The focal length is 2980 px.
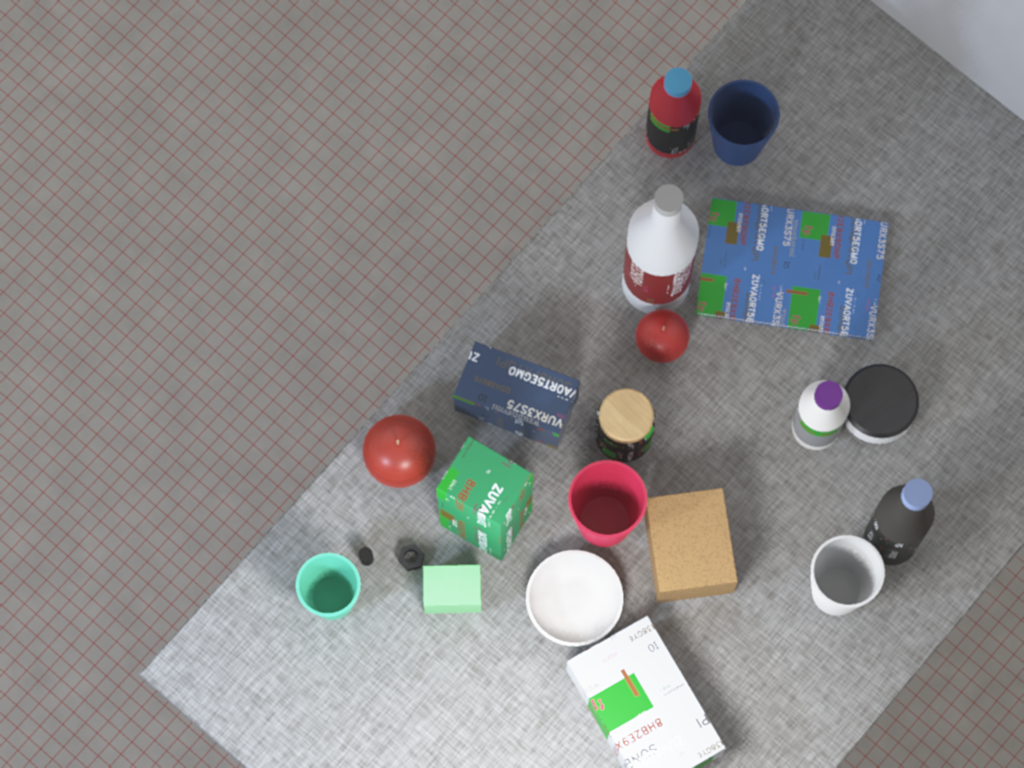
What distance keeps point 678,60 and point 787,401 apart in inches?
41.86

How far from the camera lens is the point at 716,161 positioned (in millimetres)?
3397

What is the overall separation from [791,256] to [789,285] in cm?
3.4

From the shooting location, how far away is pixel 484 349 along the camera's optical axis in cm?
326.5

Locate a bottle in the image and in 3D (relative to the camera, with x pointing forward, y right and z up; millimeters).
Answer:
(673, 114), at (3271, 177, 296)

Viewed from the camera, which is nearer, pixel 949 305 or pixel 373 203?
pixel 949 305

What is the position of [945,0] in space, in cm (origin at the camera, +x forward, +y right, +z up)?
(329.9, 48.0, 42.4)

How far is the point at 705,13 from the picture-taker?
168.83 inches

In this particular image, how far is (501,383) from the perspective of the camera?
3255 millimetres

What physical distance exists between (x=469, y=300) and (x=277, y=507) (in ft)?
1.302

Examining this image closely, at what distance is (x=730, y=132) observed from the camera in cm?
340.2

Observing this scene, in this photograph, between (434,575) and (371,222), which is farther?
(371,222)

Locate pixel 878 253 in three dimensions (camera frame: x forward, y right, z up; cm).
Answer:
(335.9, 41.3, 14.7)

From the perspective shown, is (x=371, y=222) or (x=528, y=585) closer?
(x=528, y=585)

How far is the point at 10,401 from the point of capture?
414.2 centimetres

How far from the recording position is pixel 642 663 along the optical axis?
3188mm

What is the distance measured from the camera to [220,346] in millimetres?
4162

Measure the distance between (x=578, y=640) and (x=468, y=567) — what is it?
0.472ft
